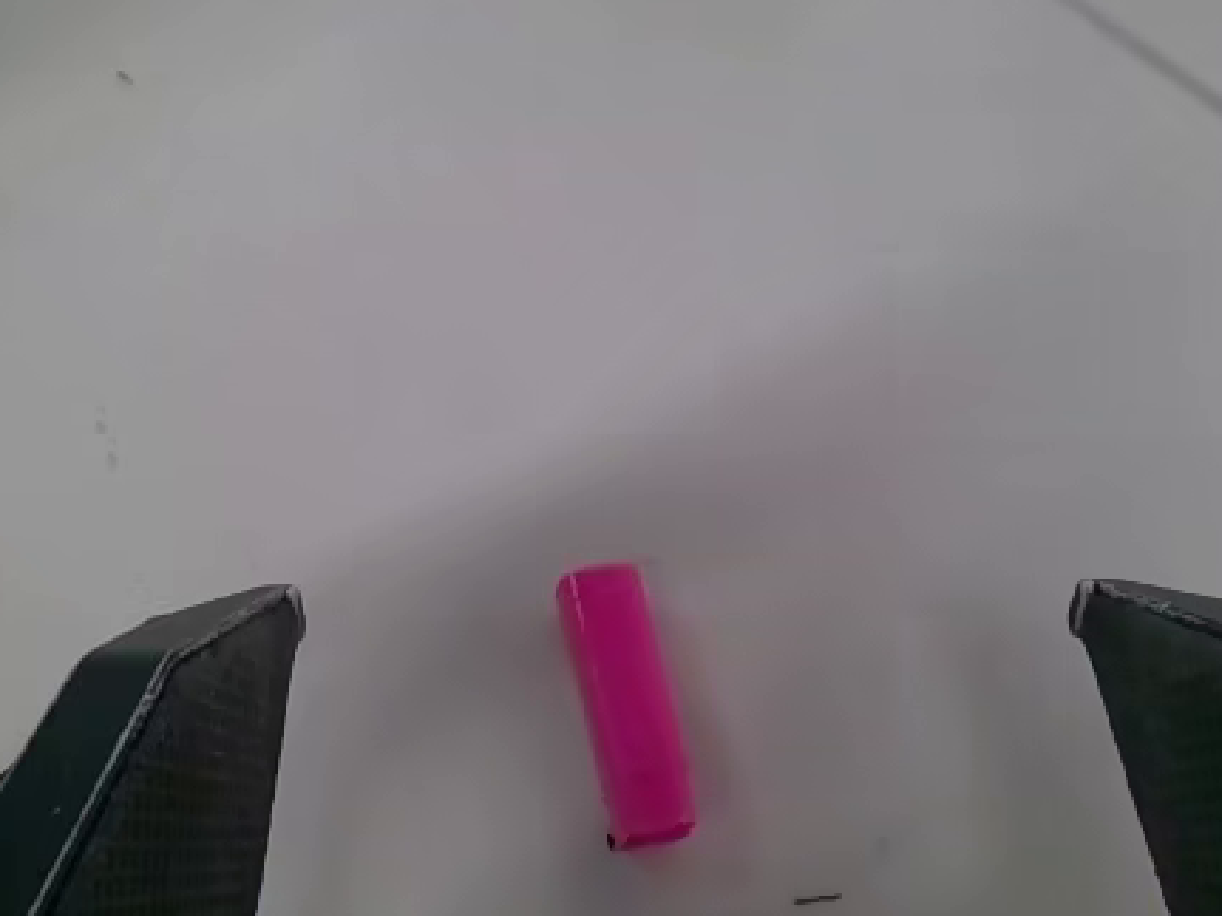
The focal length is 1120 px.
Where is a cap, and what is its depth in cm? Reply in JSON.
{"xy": [622, 707], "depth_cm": 12.2}
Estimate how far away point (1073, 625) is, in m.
0.107
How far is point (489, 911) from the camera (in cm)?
11.8
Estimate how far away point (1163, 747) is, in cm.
8.9
